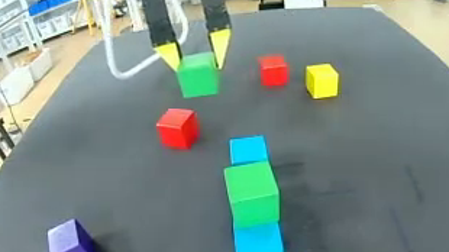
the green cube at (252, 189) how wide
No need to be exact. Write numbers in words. One inch.
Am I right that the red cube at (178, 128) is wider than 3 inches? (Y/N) N.
